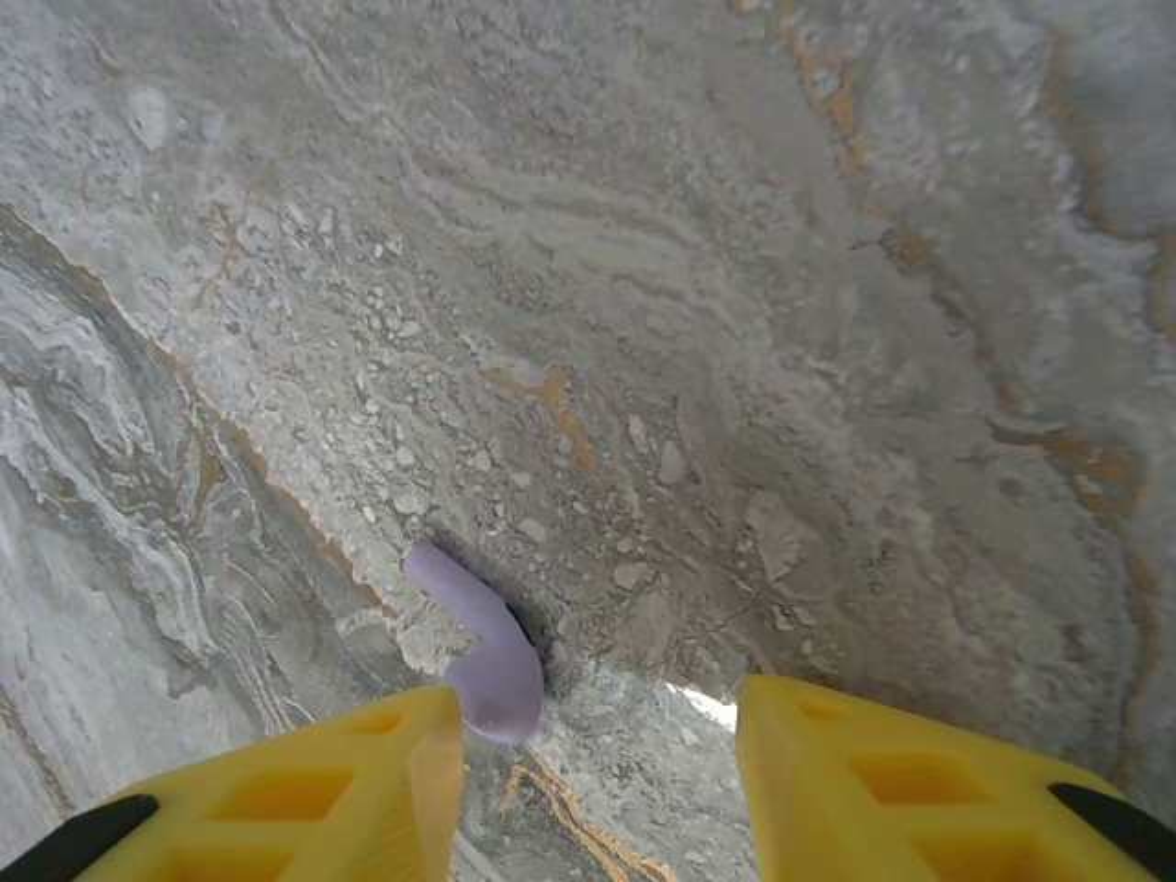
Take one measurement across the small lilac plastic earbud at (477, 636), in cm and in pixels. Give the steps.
True span: about 3.2 cm
Endpoints: (433, 544), (526, 739)
Apparent span = sqrt((526 - 433)^2 + (739 - 544)^2) = 216 px
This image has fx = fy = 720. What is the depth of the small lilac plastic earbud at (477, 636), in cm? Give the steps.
Depth = focal length * true span / apparent span = 720 * 3.2 / 216 = 10.7 cm
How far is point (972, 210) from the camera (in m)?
0.07
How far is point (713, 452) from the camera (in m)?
0.09
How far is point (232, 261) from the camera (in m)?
0.12
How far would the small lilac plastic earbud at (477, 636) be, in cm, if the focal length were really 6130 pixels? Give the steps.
Depth = focal length * true span / apparent span = 6130 * 3.2 / 216 = 90.8 cm
